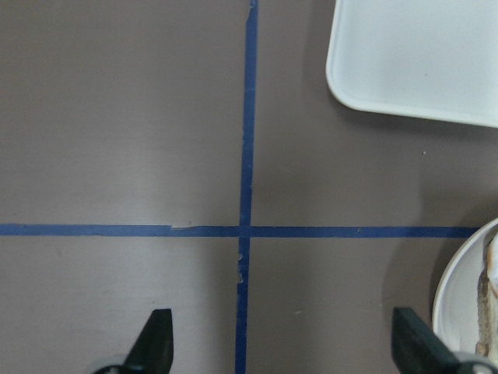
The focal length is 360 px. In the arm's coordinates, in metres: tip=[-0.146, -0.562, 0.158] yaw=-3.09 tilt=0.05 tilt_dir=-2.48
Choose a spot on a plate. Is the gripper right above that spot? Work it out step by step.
Plate: at (414, 58)
Going straight down, the gripper lands at: (259, 238)
Error right in the picture ≈ 0.132 m
Error up in the picture ≈ 0.150 m
Picture right, in the arm's axes = (cos(yaw), sin(yaw)) = (cos(-3.09), sin(-3.09)) = (-0.999, -0.052)
Picture up, in the arm's axes = (-sin(yaw), cos(yaw)) = (0.052, -0.999)
Move = error right * picture right + error up * picture up = 0.132 * (-0.999, -0.052) + 0.150 * (0.052, -0.999) = (-0.124, -0.157) m
Target = tip + move = (-0.146, -0.562) + (-0.124, -0.157) = (-0.270, -0.719) m
Distance to move = sqrt((-0.124)^2 + (-0.157)^2) = 0.200 m
Lined up (within 0.02 m)? 0.200 >= 0.02, so no
